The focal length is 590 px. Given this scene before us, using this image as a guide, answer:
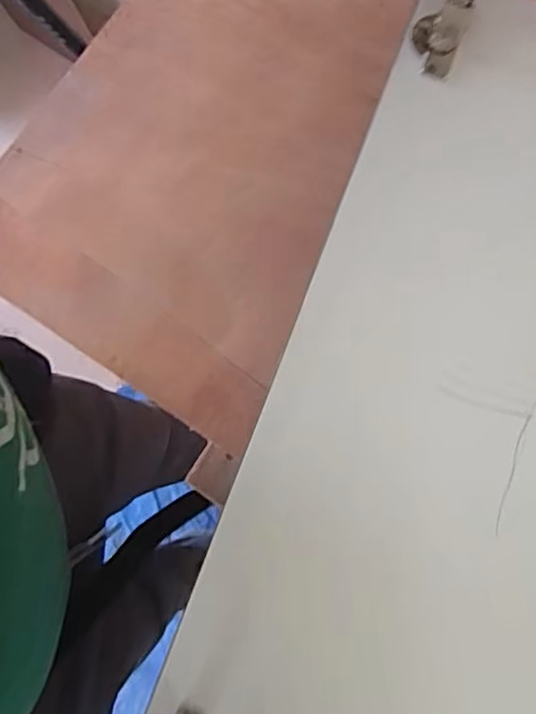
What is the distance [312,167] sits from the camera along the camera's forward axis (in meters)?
0.53

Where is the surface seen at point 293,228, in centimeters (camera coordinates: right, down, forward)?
(2.5, -12.2, 52.9)

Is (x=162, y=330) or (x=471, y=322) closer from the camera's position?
(x=471, y=322)

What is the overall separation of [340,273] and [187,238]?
181 millimetres

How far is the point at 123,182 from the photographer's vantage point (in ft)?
1.91

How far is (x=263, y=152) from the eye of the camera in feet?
1.80

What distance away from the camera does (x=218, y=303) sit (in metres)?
0.54

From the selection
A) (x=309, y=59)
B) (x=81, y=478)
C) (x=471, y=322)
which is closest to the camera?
(x=471, y=322)

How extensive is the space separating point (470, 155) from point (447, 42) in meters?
0.09

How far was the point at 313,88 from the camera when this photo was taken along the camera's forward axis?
53.2 cm

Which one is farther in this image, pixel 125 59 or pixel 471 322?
pixel 125 59

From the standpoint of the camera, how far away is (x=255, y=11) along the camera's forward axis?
1.786 feet

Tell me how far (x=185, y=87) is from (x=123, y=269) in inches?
7.36

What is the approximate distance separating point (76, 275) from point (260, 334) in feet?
0.60

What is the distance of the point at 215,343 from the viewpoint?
21.10 inches

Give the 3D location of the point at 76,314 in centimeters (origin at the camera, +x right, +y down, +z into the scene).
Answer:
(-16.3, -4.7, 57.2)

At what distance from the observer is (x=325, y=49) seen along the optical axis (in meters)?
0.53

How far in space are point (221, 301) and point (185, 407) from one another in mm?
96

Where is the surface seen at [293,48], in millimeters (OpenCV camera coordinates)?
(24, -302, 537)

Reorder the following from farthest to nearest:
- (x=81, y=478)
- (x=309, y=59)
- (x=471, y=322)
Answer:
(x=81, y=478), (x=309, y=59), (x=471, y=322)

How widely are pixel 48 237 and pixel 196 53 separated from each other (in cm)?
22.5

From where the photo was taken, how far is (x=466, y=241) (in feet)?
1.37

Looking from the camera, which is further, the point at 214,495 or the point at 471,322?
the point at 214,495
